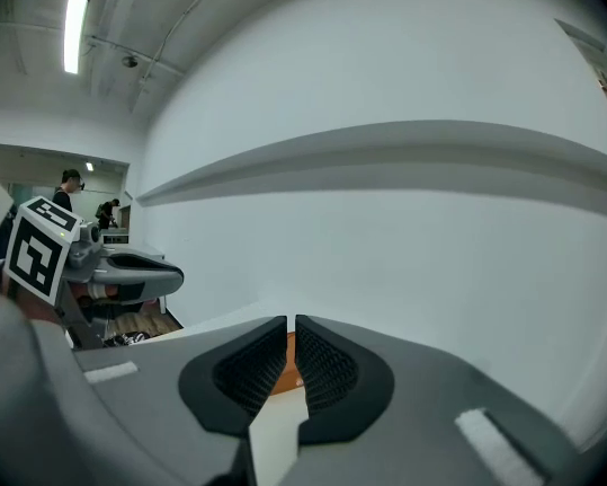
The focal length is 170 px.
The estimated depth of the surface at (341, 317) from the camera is 62 cm.
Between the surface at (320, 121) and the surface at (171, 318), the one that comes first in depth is the surface at (320, 121).
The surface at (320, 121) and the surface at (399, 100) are 24 cm apart.
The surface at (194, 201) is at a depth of 116 cm.
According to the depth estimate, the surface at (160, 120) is 154 cm from the camera.
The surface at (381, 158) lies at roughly 52 cm from the camera.
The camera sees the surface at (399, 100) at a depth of 34 cm.
